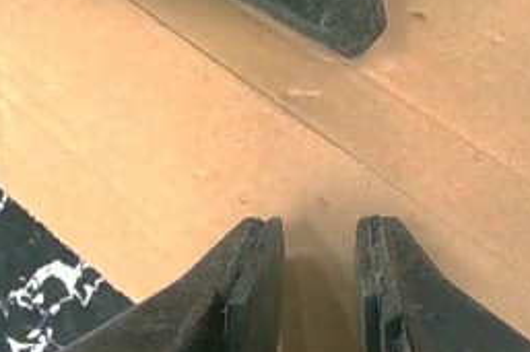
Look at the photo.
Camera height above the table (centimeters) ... 25.8
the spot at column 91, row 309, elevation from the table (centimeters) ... 0.0
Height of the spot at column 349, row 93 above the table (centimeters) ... 10.1
